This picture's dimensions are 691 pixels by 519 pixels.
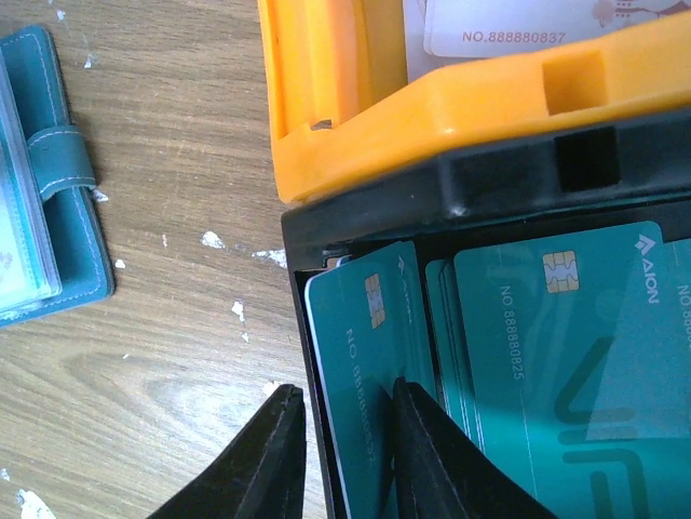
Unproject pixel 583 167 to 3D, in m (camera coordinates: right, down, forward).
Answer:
(0.029, -0.011, 0.051)

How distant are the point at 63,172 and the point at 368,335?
124 mm

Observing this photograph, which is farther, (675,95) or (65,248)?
(65,248)

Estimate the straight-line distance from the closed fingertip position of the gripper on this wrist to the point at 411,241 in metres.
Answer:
0.05

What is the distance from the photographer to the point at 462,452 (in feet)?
0.21

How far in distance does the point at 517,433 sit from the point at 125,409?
13.9cm

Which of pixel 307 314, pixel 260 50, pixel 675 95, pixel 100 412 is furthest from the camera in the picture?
pixel 100 412

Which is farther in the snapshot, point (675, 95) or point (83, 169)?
point (83, 169)

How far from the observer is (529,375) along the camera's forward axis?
124 millimetres

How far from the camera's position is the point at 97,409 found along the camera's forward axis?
161mm

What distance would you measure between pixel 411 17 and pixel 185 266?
0.11 meters

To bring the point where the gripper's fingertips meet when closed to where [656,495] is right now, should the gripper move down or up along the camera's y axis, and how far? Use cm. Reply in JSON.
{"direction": "down", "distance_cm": 3.4}

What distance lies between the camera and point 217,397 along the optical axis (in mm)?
150

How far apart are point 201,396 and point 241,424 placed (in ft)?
0.06

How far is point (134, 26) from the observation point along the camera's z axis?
149mm

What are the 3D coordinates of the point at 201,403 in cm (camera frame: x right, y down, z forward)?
(-5.3, 5.1, 15.2)

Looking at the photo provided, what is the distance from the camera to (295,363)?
0.14 meters

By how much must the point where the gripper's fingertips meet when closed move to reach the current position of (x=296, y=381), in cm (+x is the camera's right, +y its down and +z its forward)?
(-1.8, 0.8, 4.8)

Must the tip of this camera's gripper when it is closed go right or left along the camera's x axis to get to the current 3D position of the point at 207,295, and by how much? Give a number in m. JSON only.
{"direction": "left", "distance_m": 0.050}

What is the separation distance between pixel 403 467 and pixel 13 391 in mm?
168

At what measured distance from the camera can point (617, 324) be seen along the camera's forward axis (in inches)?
4.70

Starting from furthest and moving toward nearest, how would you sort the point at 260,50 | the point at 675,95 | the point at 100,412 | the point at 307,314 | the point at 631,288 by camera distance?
the point at 100,412
the point at 260,50
the point at 631,288
the point at 307,314
the point at 675,95

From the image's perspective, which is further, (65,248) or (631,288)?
(65,248)

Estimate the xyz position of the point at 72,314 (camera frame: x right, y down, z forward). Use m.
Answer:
(-0.106, 0.020, 0.161)

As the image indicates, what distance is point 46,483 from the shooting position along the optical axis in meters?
0.17

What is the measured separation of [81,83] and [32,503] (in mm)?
167

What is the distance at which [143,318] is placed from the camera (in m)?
0.15
